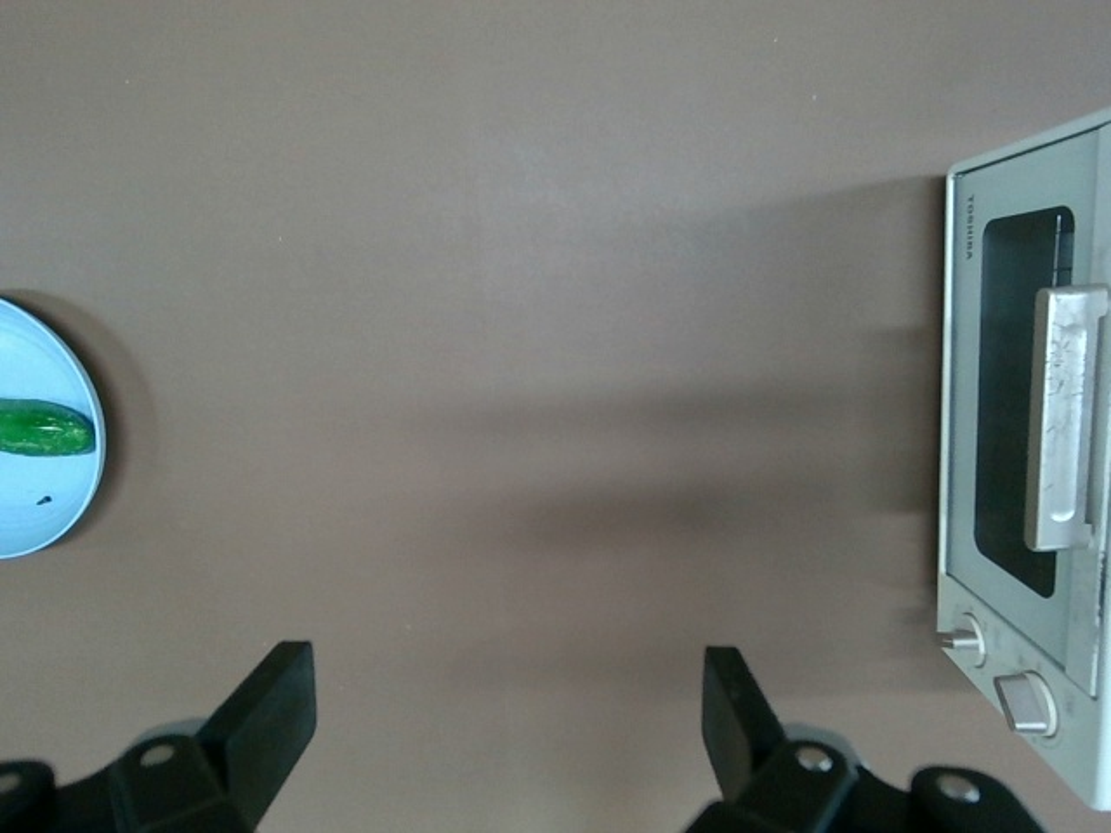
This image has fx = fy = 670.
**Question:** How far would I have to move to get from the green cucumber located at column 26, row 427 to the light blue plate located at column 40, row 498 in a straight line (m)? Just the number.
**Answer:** 0.074

